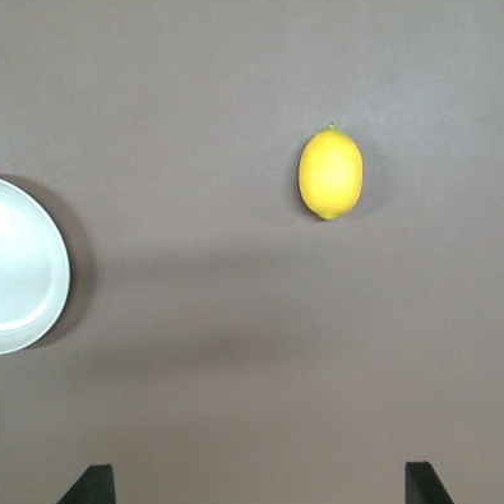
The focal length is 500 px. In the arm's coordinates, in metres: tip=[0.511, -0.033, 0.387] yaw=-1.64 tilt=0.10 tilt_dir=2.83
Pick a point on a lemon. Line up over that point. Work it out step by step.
Lemon: at (331, 174)
Spot straight below the gripper: (288, 269)
Error right in the picture ≈ 0.043 m
Error up in the picture ≈ 0.102 m
Picture right, in the arm's axes = (cos(yaw), sin(yaw)) = (cos(-1.64), sin(-1.64)) = (-0.069, -0.998)
Picture up, in the arm's axes = (-sin(yaw), cos(yaw)) = (0.998, -0.069)
Move = error right × picture right + error up × picture up = 0.043 × (-0.069, -0.998) + 0.102 × (0.998, -0.069) = (0.099, -0.050) m
New position = tip + move = (0.511, -0.033) + (0.099, -0.050) = (0.610, -0.083) m
Distance to move = √(0.099² + (-0.050)²) = 0.111 m
Lined up already (within 0.02 m)? 0.111 ≥ 0.02, so no
